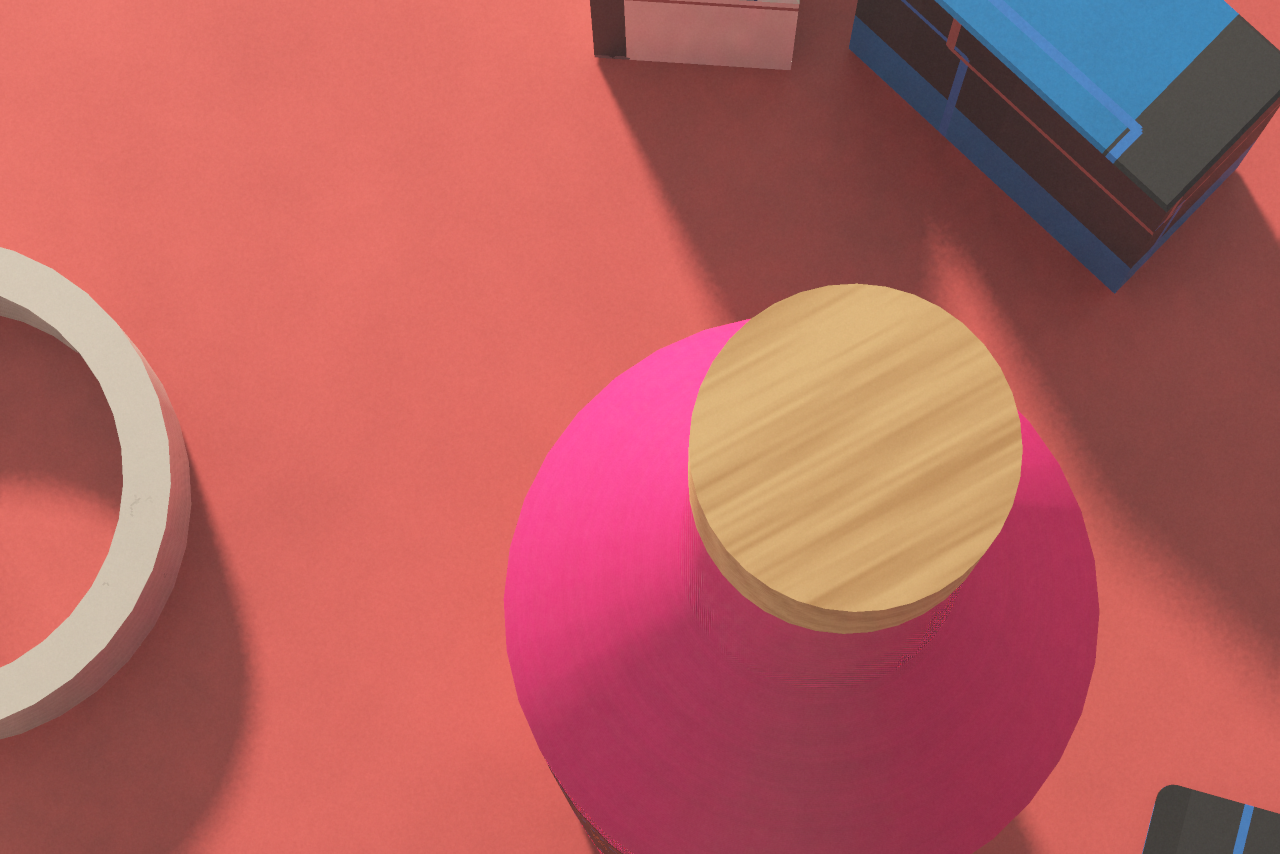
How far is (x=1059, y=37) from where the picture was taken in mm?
524

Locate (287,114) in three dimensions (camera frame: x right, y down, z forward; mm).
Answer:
(-69, -61, 589)

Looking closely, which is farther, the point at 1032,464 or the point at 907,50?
the point at 907,50

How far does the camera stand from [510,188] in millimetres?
586

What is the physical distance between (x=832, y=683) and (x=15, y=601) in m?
0.28

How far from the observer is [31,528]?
0.57m

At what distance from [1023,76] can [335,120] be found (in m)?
0.14

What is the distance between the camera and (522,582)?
37.8cm

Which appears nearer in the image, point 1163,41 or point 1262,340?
point 1163,41

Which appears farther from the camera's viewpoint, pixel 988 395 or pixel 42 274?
pixel 42 274

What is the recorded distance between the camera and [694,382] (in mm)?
365

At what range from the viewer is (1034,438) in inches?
15.10

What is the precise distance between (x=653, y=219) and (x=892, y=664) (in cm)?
27.2

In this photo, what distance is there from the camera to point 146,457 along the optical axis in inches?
21.74

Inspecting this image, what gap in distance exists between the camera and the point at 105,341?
55.6 centimetres

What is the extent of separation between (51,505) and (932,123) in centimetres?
18.5

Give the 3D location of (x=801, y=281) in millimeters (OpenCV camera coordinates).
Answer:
(31, -28, 582)
